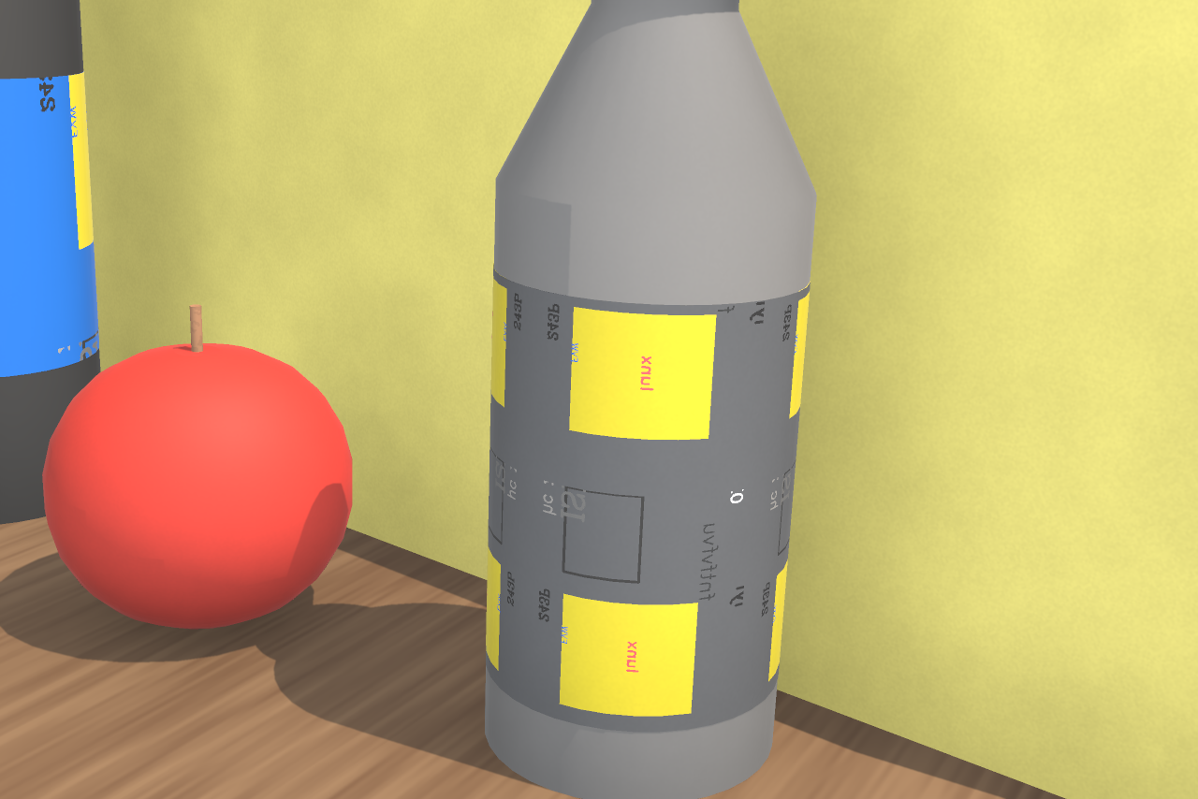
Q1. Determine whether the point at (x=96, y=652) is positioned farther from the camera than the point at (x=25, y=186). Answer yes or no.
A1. No

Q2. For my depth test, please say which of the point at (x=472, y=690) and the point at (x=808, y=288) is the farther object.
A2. The point at (x=472, y=690) is more distant.

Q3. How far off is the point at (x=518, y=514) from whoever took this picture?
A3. Roughly 26.8 cm.

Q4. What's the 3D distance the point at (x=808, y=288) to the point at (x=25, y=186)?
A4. Close to 21.3 cm.

